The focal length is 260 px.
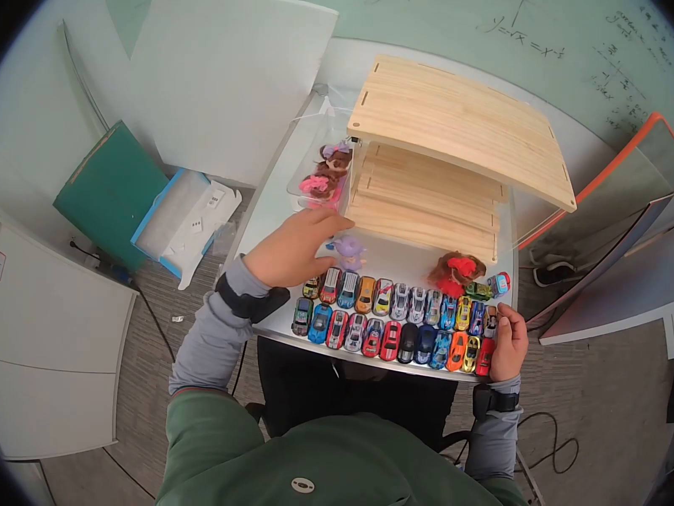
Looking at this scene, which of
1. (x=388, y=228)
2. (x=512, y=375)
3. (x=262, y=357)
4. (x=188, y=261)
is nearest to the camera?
(x=512, y=375)

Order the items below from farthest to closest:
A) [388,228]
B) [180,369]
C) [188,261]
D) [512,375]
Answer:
[188,261]
[388,228]
[512,375]
[180,369]

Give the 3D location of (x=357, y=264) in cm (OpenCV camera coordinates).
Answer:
(3.5, 2.0, 45.2)

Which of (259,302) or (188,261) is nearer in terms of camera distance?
(259,302)

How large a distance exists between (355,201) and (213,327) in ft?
1.146

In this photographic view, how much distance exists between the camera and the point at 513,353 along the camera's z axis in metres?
0.333

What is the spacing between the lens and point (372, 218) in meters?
0.497

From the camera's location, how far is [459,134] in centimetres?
26.5

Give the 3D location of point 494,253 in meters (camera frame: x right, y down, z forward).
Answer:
(0.324, 0.000, 0.464)

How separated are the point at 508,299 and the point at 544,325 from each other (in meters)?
1.056

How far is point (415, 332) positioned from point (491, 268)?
0.212 metres

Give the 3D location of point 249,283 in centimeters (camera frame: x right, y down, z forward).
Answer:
(-10.5, 3.6, 29.7)

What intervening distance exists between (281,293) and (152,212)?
1190 millimetres

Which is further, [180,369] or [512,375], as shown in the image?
[512,375]

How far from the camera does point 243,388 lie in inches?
38.08

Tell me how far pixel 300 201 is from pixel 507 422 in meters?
0.554

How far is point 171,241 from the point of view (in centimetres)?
121.6

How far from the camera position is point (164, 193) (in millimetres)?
1132

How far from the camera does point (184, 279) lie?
1.137 metres

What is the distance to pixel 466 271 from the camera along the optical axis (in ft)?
1.207

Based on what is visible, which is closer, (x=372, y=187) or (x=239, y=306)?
(x=239, y=306)

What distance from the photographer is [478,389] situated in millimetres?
361

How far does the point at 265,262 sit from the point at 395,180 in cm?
29.8
